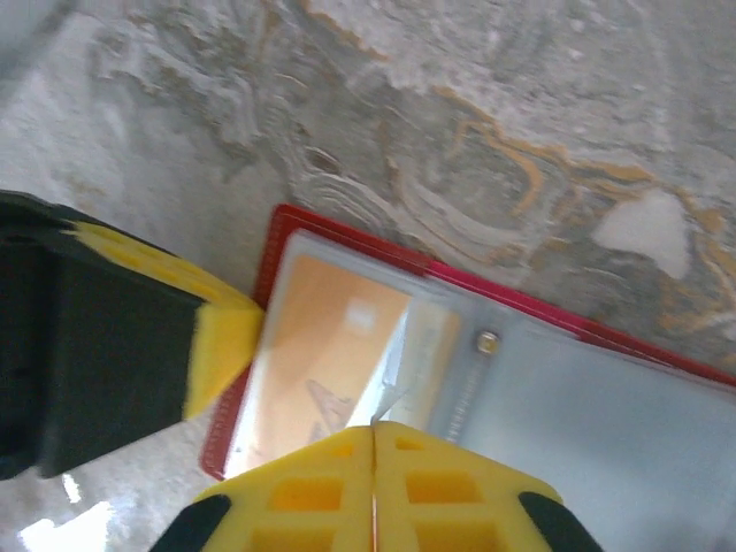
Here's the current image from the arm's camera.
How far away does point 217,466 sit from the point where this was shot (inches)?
About 6.9 in
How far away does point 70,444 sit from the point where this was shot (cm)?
About 10.9 cm
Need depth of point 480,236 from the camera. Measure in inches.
About 4.9 in
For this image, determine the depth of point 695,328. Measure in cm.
About 10.5 cm
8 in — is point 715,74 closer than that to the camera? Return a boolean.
True
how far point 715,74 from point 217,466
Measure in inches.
About 7.8 in
